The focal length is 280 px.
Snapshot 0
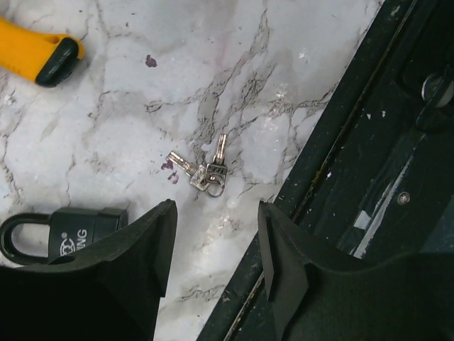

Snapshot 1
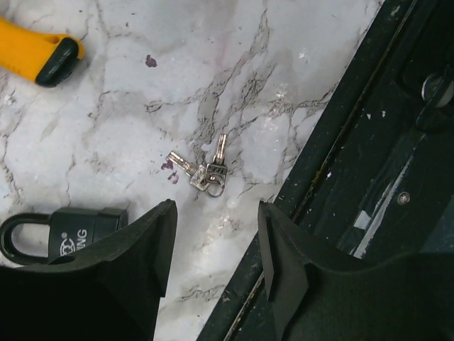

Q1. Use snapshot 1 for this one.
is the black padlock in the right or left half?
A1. left

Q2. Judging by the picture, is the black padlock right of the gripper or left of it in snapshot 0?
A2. left

